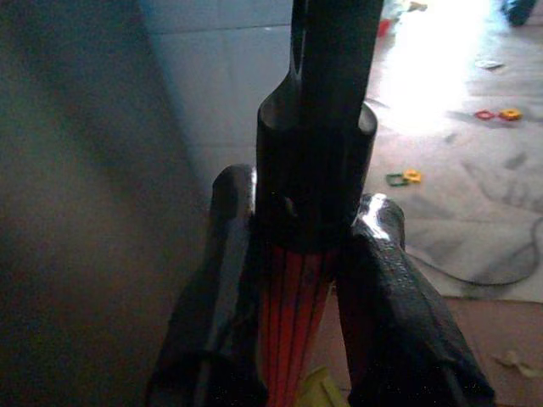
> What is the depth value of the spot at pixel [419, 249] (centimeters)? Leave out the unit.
107.5
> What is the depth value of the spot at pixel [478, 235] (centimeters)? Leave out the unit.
109.6
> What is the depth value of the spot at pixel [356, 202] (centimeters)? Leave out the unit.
7.6
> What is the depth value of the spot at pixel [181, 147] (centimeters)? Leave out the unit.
65.4
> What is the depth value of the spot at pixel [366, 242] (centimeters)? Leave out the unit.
7.8
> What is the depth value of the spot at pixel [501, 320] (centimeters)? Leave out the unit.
89.5
